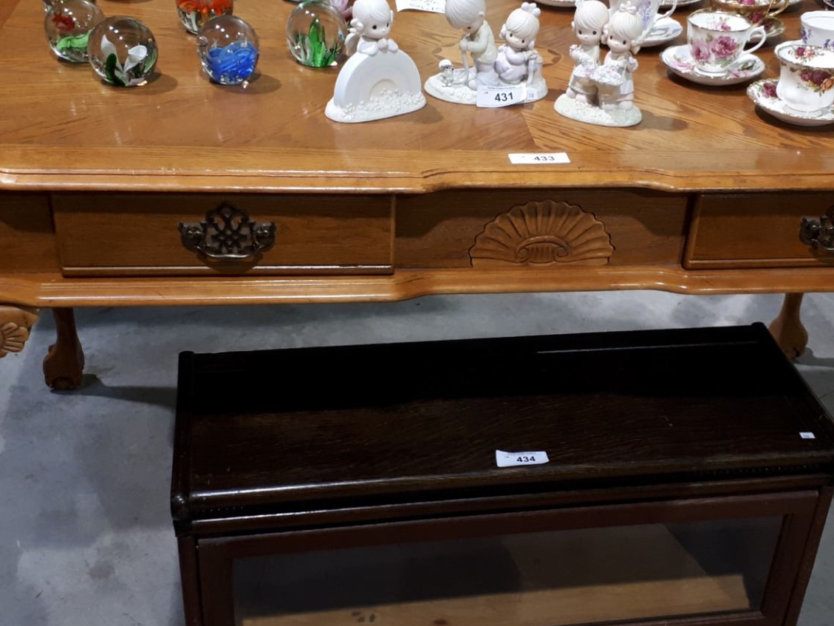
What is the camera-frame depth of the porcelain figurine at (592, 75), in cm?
137.1
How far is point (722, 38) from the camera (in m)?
1.503
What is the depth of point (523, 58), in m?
1.401
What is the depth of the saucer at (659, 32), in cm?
163.3
